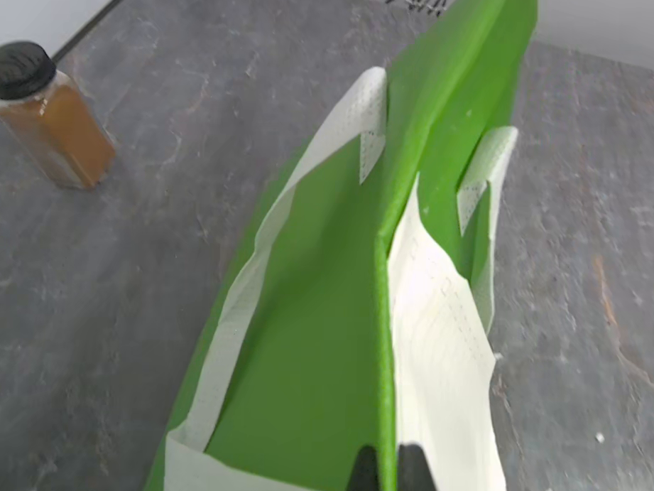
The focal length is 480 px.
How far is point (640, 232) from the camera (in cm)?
39.3
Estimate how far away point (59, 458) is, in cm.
29.1
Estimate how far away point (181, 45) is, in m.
0.495
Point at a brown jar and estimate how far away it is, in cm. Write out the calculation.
Pixel: (39, 104)
Endpoints: (18, 138), (77, 89)
Apparent size = sqrt((77 - 18)^2 + (138 - 89)^2) = 77 px
True size: about 5.3 cm
Depth = focal length * true size / apparent size = 480 * 5.3 / 77 = 33.0 cm
